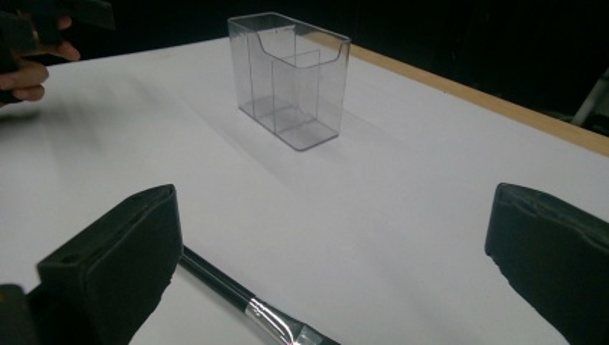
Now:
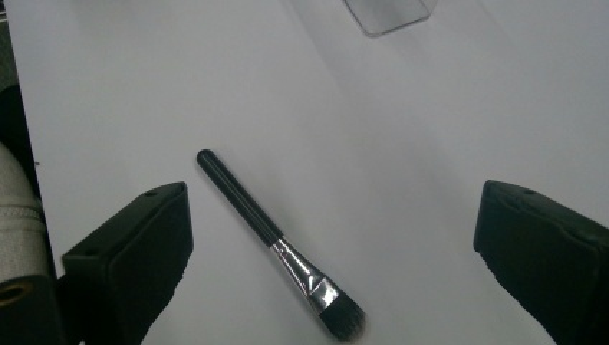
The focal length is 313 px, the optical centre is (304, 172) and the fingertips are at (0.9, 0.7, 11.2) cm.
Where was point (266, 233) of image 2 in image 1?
[238, 296]
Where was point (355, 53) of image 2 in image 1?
[290, 162]
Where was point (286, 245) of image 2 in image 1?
[260, 303]
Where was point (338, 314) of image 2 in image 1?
out of view
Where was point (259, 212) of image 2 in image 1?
[228, 278]
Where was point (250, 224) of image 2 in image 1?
[220, 293]
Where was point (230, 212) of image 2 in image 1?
[198, 290]
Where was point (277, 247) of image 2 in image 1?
[252, 308]
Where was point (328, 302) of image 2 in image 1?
out of view
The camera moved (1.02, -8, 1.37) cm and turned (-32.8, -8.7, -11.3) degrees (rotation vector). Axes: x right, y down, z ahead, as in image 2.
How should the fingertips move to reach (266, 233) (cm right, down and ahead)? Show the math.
In image 1: (238, 296)
Lens distortion: small
With the camera's turn undone = (238, 296) rotated by (32.8, 8.7, 11.3) degrees = (285, 101)
Shift in y = 101 - 233 = -132 px
Pixels from centre = 101 - 172 = -71 px
Depth = (focal length × move down - pixels from centre × move ahead) / shift = (313 × (-8) - (-71) × 1.37) / (-132) = (-2504 - (-97.27)) / (-132) = -2406.73 / (-132) = 18.2 cm
Right of the camera = (x - centre x) × depth / focal length = (266 - 304) × 18.2 / 313 = -2.2 cm
Down from the camera = (y - centre y) × depth / focal length = (233 - 172) × 18.2 / 313 = 3.5 cm
Offset = (right, down, depth) - fingertips = (-2.2, 3.5, 18.2) - (0.9, 0.7, 11.2) = (-3.1, 2.8, 7.0) cm
If I closed now, would that point be between the fingertips? no
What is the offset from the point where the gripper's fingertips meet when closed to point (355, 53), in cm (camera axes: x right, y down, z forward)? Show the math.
In image 1: (290, 162)
Lens distortion: small
With the camera's turn undone = (290, 162) rotated by (32.8, 8.7, 11.3) degrees = (365, -42)
Shift in y = -42 - 53 = -95 px
Pixels from centre = -42 - 172 = -214 px
Depth = (focal length × move down - pixels from centre × move ahead) / shift = (313 × (-8) - (-214) × 1.37) / (-95) = (-2504 - (-293.18)) / (-95) = -2210.82 / (-95) = 23.3 cm
Right of the camera = (x - centre x) × depth / focal length = (355 - 304) × 23.3 / 313 = 3.8 cm
Down from the camera = (y - centre y) × depth / focal length = (53 - 172) × 23.3 / 313 = -8.9 cm
Offset = (right, down, depth) - fingertips = (3.8, -8.9, 23.3) - (0.9, 0.7, 11.2) = (2.9, -9.6, 12.1) cm
If I closed now, would that point be between the fingertips? no
